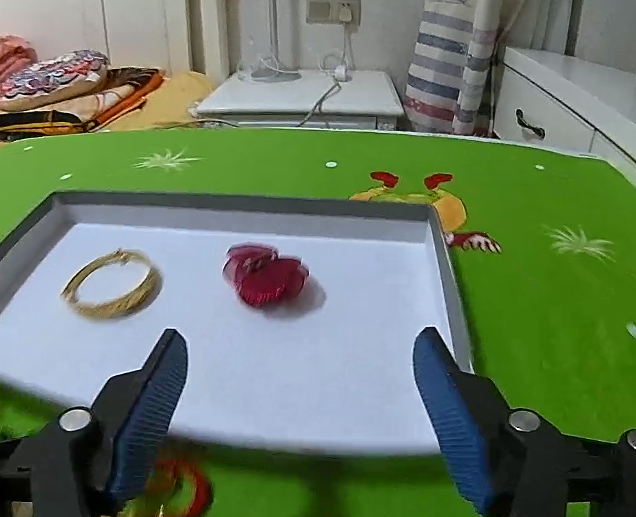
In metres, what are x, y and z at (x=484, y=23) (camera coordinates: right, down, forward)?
(0.339, -0.462, 0.704)

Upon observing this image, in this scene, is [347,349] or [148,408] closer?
[148,408]

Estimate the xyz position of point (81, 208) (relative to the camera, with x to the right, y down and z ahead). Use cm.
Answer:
(-18.4, -3.7, 29.2)

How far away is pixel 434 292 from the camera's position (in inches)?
9.37

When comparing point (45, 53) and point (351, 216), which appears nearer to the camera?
point (351, 216)

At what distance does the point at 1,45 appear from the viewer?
1.049 m

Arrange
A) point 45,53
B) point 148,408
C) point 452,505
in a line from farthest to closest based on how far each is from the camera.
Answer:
point 45,53
point 452,505
point 148,408

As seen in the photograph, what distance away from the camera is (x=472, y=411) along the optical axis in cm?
7.8

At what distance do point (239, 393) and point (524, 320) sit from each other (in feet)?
0.543

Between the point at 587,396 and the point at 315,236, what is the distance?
0.199m

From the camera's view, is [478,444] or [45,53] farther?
[45,53]

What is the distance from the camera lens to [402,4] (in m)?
1.140

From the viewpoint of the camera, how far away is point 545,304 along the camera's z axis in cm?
23.9

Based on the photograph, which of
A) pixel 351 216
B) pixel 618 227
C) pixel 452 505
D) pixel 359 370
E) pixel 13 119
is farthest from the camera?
pixel 13 119

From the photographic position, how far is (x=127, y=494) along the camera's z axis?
0.063 meters

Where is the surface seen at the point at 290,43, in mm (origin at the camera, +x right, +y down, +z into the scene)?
(-84, -693, 1241)

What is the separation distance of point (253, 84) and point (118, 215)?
3.248 ft

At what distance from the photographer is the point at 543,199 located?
33.9 cm

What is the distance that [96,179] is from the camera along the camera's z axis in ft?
1.203

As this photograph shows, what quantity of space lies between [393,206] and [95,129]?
958 millimetres

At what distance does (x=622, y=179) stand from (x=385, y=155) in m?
0.281

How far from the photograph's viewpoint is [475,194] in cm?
34.2

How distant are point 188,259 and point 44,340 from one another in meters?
0.109
